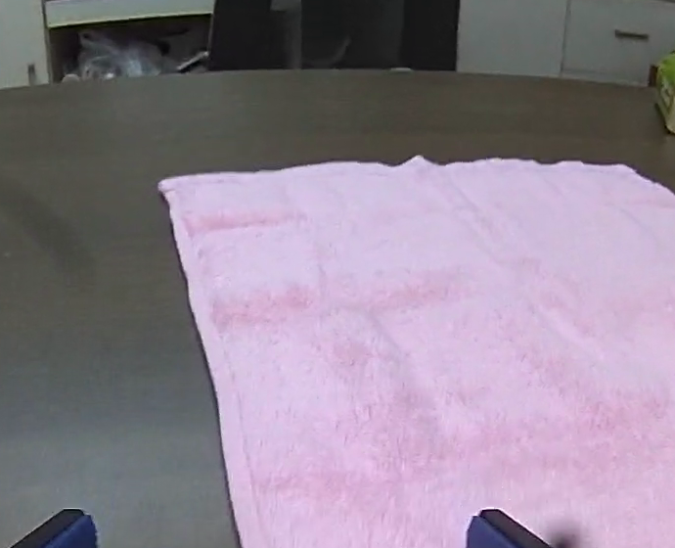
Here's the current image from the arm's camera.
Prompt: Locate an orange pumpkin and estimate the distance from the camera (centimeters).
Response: not in this picture

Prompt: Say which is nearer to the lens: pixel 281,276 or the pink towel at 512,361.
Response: pink towel at 512,361

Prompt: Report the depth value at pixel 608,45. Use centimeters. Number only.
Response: 169.9

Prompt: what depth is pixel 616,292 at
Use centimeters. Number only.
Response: 31.9

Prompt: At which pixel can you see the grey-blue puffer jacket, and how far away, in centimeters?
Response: no grey-blue puffer jacket visible

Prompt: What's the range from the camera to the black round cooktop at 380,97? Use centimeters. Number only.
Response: can't see any black round cooktop

